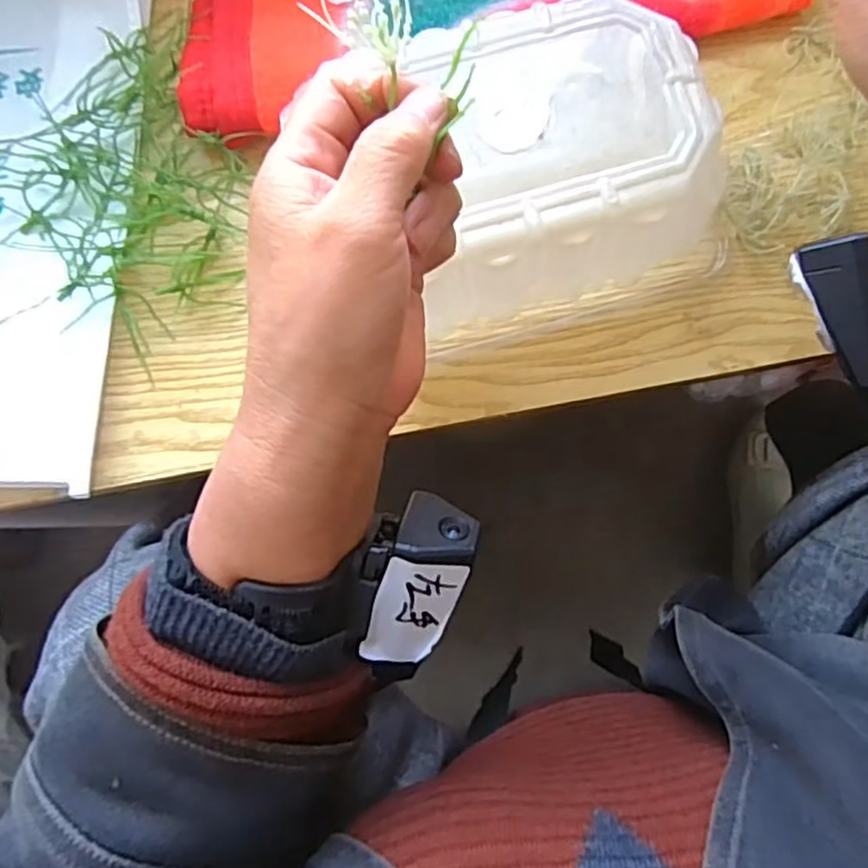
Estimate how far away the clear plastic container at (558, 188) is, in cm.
35.0
